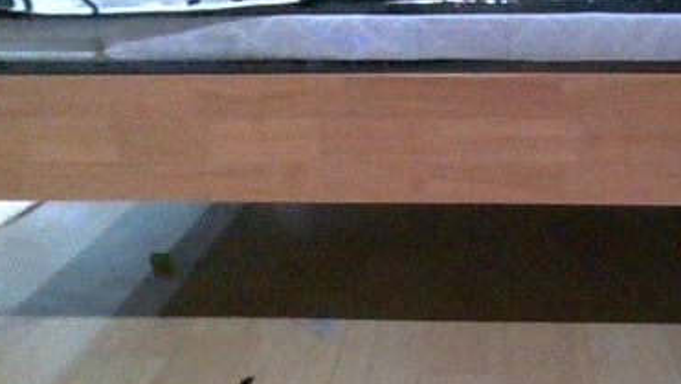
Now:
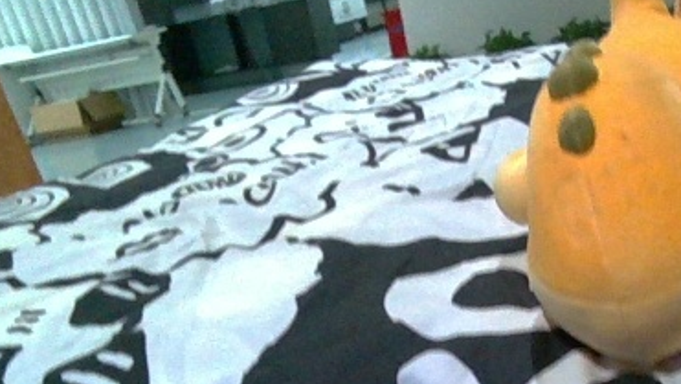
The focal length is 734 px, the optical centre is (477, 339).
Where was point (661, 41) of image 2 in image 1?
out of view
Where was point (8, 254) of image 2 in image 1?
out of view
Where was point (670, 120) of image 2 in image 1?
out of view
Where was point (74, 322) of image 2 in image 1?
out of view
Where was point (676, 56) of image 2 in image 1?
out of view
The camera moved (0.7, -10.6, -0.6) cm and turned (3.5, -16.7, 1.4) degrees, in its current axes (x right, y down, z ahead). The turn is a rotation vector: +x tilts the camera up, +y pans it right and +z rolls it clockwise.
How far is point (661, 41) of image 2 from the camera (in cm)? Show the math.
Same point in image 1: out of view, so can't triangulate
Estimated depth ≈ 37.7 cm
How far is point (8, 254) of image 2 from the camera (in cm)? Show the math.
Same point in image 1: out of view, so can't triangulate
Estimated depth ≈ 67.7 cm
